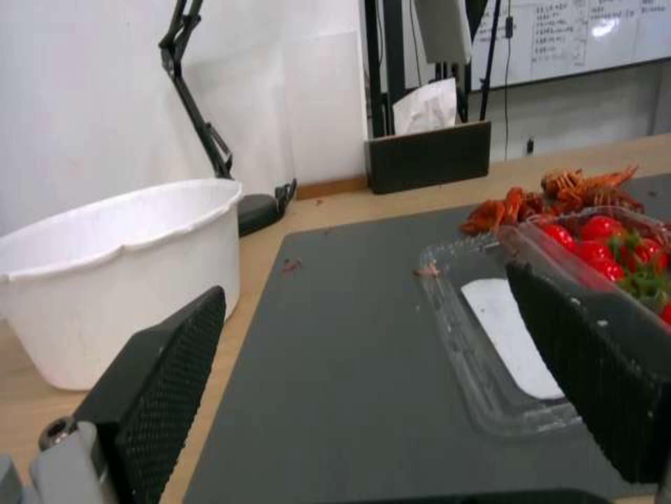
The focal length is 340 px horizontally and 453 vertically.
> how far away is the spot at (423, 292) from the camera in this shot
The camera is 12.9 in from the spot at (423, 292).
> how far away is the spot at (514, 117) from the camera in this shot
The camera is 104.6 in from the spot at (514, 117).
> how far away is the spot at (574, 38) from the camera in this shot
The camera is 90.3 in from the spot at (574, 38).
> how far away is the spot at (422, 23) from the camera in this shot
The camera is 57.4 in from the spot at (422, 23).
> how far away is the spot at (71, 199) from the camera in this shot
The camera is 30.5 in from the spot at (71, 199).
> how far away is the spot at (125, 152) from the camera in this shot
The camera is 29.3 in from the spot at (125, 152).
